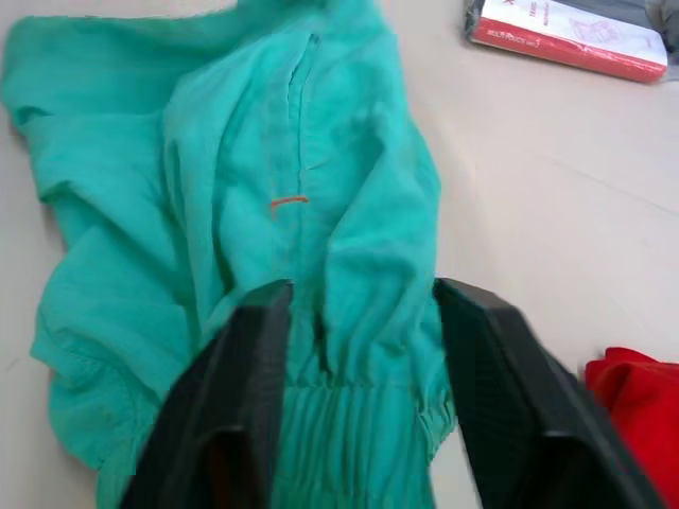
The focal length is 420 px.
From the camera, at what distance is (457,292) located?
0.291 feet

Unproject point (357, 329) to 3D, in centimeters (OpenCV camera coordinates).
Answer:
(0.5, 2.1, 11.2)

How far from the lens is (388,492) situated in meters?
0.088

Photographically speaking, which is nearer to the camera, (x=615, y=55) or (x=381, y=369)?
(x=381, y=369)

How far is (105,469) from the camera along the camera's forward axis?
0.108 metres

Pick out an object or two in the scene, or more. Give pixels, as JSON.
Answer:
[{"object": "gathered waistband", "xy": [355, 425]}]

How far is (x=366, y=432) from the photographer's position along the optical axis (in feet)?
0.317

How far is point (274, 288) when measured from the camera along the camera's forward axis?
8.6cm

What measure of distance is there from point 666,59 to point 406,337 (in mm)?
375

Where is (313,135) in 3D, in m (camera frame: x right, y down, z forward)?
(-0.010, -0.046, 0.162)

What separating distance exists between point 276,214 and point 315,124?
50mm

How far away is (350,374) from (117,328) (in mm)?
73

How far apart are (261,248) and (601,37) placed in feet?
1.154

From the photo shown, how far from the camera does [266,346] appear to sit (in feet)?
0.232

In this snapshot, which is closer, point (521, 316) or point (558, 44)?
point (521, 316)

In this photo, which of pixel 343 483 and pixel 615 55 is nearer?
pixel 343 483

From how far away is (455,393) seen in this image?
0.085 m

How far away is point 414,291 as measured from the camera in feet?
0.362
